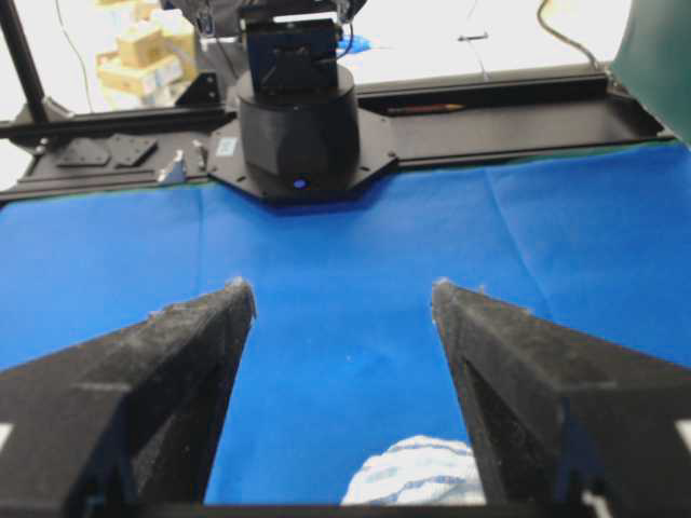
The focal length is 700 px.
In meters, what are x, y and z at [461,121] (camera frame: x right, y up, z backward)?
(0.141, 0.175, -0.824)

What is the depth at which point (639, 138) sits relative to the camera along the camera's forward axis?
764 mm

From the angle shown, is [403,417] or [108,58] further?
[108,58]

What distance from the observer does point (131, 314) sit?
571 millimetres

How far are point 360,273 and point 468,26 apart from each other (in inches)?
28.65

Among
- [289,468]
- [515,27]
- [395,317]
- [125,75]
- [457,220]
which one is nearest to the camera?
[289,468]

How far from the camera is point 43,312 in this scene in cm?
57.7

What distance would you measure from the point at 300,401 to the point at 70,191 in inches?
14.87

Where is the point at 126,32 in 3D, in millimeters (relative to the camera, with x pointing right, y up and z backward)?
(-801, 888, -2622)

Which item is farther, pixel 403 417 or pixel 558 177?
pixel 558 177

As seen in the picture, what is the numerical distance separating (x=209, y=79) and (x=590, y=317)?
0.521m

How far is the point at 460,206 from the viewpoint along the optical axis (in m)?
0.670

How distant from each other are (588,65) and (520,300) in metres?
0.602

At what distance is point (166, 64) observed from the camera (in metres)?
2.646

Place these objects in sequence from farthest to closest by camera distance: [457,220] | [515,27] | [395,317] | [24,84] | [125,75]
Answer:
[125,75] → [515,27] → [24,84] → [457,220] → [395,317]

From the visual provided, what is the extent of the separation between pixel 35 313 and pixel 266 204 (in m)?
0.231

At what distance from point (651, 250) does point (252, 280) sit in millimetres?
346

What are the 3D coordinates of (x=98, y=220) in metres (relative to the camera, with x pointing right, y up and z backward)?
(-0.232, 0.047, -0.673)

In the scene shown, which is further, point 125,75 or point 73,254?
point 125,75

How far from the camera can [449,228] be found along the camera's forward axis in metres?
0.645

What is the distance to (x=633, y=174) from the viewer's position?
70.2 centimetres

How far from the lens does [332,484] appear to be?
43.9 cm

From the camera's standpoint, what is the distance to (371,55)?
108.8cm
